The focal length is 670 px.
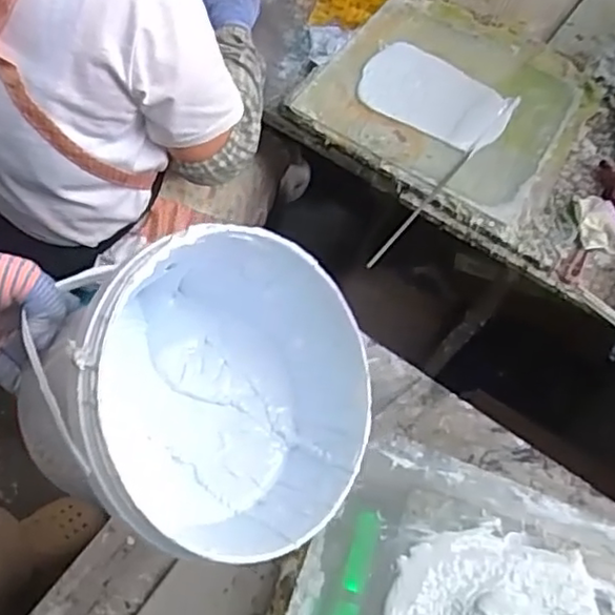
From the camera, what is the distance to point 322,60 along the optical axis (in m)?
0.999

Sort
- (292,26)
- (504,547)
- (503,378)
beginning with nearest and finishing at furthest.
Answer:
1. (504,547)
2. (292,26)
3. (503,378)

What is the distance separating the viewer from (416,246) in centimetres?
129.8

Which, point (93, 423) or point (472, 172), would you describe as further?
point (472, 172)

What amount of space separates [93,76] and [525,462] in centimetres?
58.4

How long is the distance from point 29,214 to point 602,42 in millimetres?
900

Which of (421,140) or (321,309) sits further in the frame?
(421,140)

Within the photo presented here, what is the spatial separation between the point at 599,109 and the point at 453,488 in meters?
0.671

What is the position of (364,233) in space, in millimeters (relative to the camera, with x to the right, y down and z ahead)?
(130, -174, 1577)

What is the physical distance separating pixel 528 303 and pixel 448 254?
179 millimetres

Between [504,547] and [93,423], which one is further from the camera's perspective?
[504,547]

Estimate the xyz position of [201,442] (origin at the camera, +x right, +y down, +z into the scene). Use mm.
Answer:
(-77, 97, 483)

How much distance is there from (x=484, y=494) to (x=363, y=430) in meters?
0.188

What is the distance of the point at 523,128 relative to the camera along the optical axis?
38.33 inches

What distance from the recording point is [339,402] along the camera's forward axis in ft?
1.596

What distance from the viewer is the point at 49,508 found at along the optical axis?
1205 millimetres

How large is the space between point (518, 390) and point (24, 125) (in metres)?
0.944

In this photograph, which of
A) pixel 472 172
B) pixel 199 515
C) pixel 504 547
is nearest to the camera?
pixel 199 515

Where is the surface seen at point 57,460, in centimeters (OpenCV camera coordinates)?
(-18.8, 11.5, 49.1)

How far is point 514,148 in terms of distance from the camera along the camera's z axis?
0.952 meters

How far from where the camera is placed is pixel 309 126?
940 millimetres

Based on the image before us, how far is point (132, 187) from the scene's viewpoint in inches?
29.13

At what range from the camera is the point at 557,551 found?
0.587 metres
